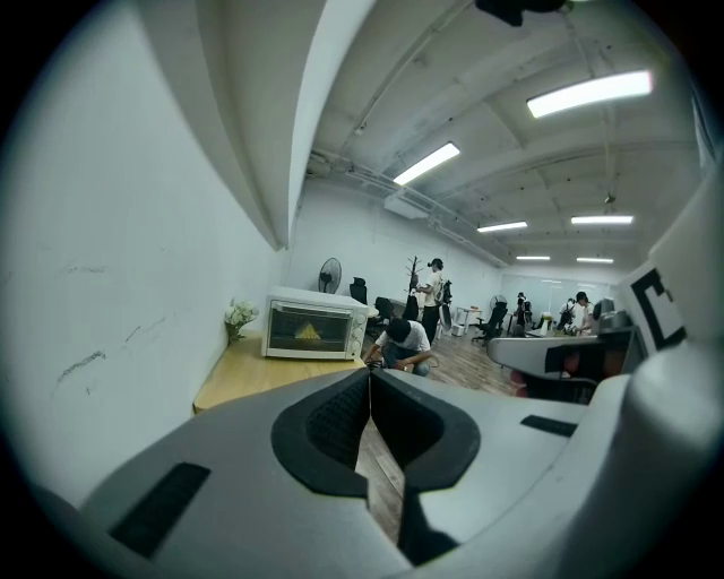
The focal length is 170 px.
Question: From where this photo was taken, how far away is the spot at pixel (416, 236) in metres? No need to be exact.
Answer: 4.2m

Question: What's the z-distance of the spot at pixel (346, 318) from the camera in metres? No need to be exact.
Answer: 0.7m

Question: Could you estimate how much farther the spot at pixel (492, 325) is from the camera than the spot at pixel (489, 369) in metres? No need to be exact.
Answer: 1.1m

